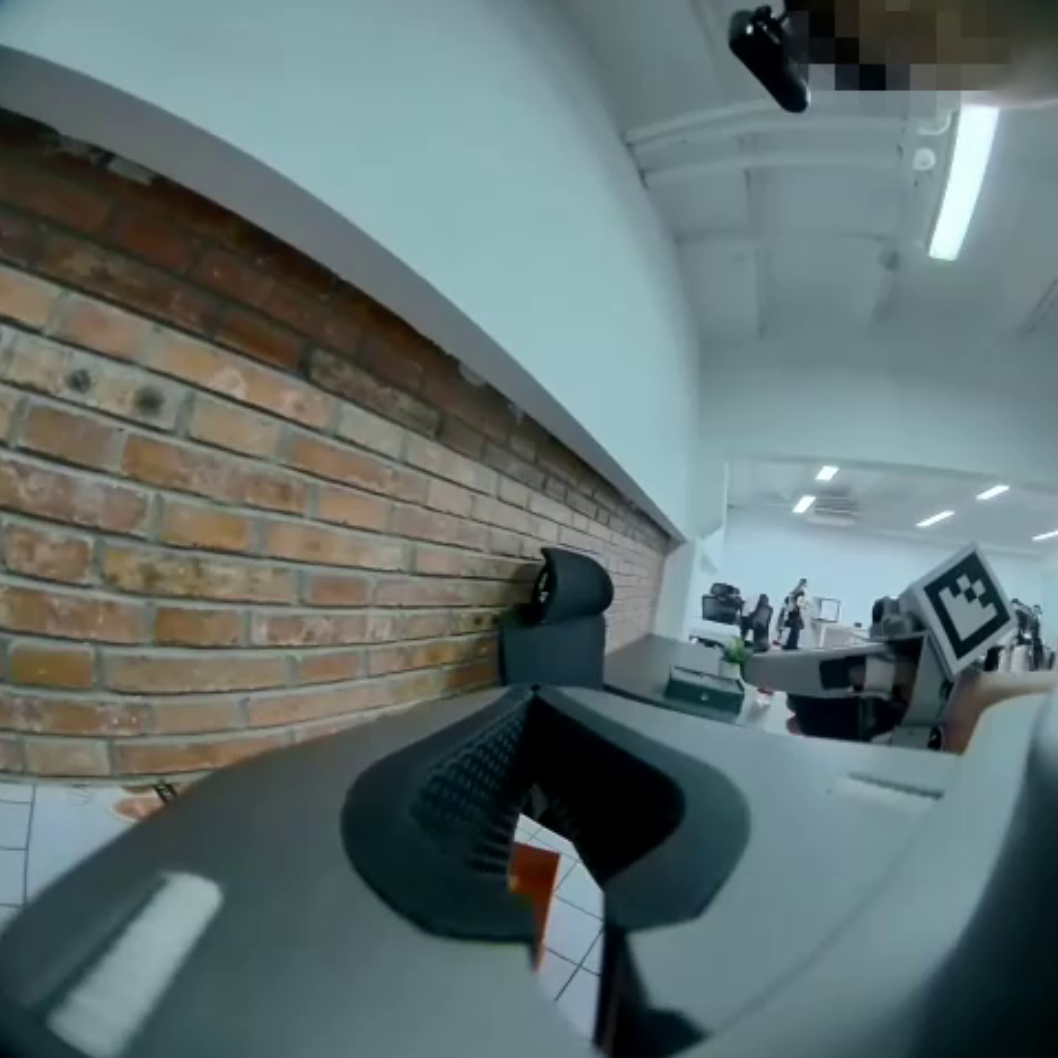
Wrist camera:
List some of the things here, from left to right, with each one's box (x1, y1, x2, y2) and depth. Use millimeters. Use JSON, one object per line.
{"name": "black office chair", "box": [499, 548, 614, 689], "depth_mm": 756}
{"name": "dark green box", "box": [665, 667, 744, 720], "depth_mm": 898}
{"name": "black office chair", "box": [702, 594, 744, 625], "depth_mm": 4119}
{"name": "black office chair", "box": [740, 607, 773, 654], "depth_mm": 3737}

